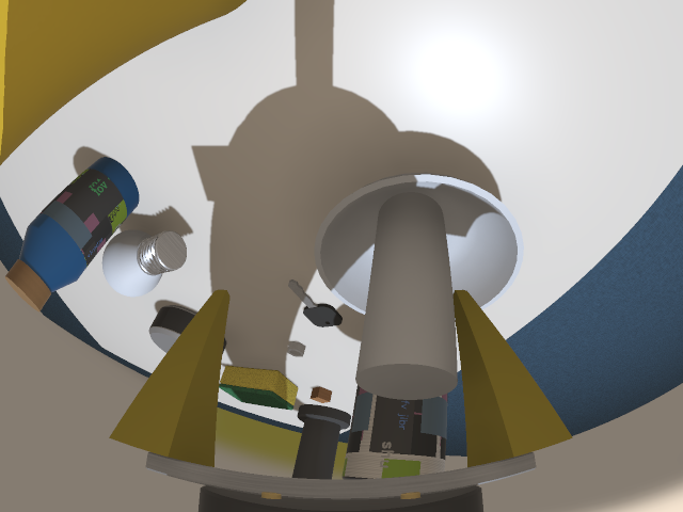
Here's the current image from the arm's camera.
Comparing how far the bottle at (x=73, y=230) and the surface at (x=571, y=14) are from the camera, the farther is the bottle at (x=73, y=230).
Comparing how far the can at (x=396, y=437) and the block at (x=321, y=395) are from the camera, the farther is the block.
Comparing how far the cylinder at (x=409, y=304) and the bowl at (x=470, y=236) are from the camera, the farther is the bowl.
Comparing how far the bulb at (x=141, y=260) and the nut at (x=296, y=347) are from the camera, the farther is the nut.
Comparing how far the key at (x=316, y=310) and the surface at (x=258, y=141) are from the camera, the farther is the key at (x=316, y=310).
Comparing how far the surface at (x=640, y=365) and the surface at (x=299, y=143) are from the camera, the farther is the surface at (x=640, y=365).
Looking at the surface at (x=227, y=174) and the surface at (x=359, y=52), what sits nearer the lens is the surface at (x=359, y=52).
